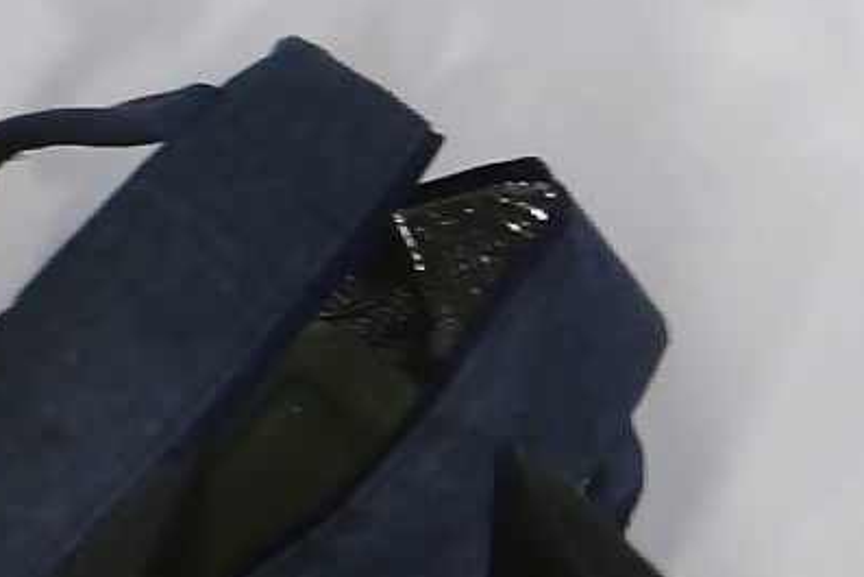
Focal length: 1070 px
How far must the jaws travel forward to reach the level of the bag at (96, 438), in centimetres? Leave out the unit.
10.4
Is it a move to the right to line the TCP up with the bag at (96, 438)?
no
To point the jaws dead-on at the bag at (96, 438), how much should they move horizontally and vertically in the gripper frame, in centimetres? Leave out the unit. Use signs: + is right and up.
-5.4, -5.0
